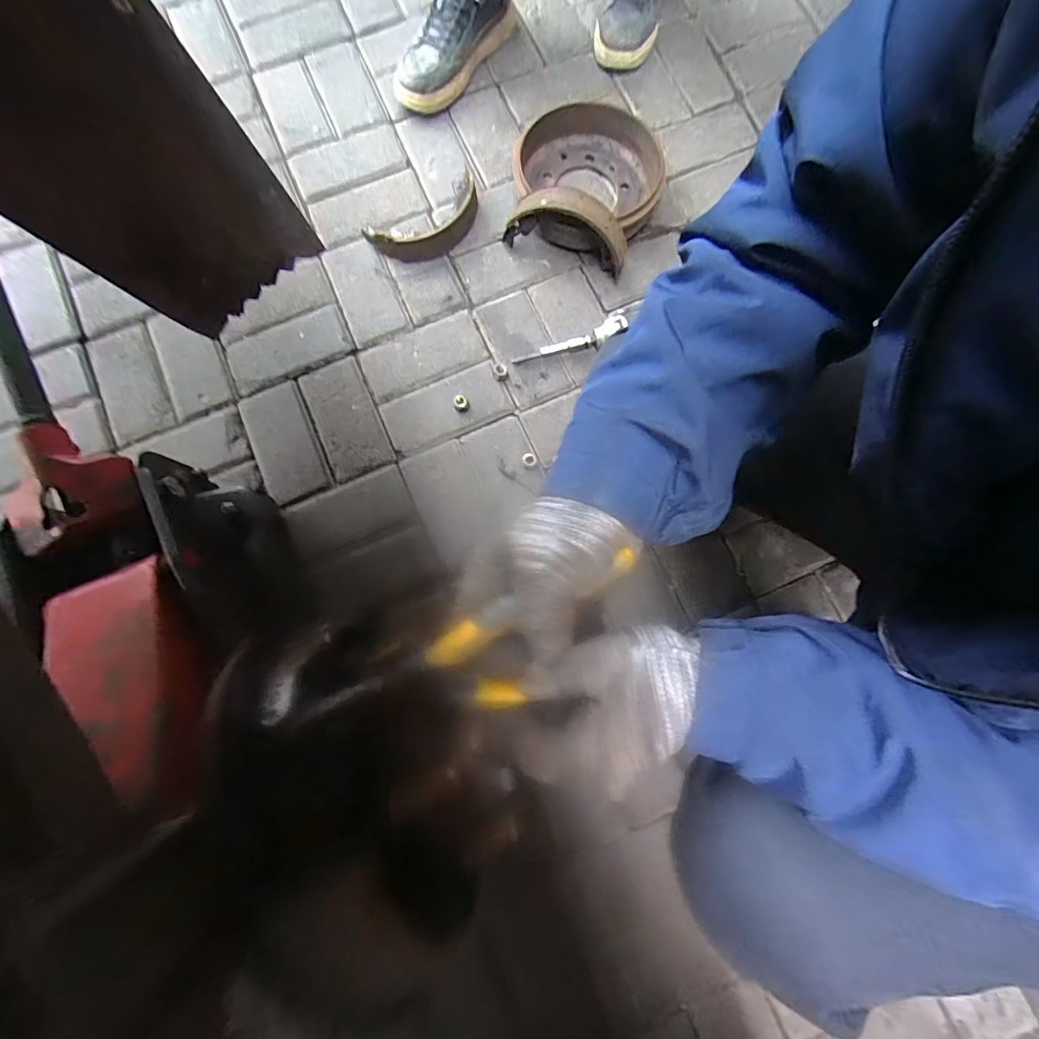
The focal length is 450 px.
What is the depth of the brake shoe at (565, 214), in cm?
69.8
